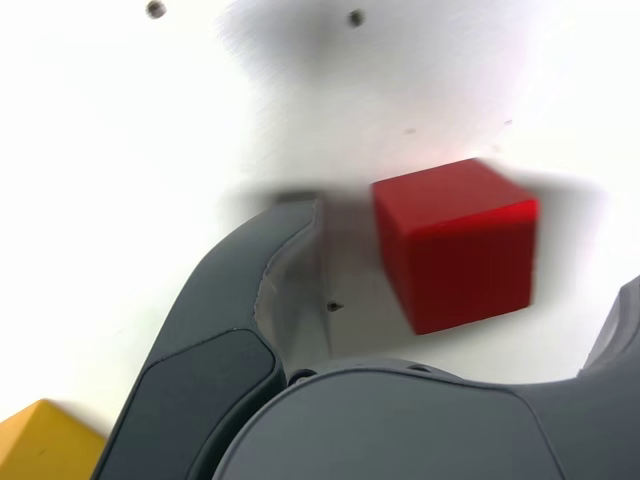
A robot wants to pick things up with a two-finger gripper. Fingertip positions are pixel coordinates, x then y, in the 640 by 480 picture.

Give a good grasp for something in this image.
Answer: [[317, 244], [548, 225]]

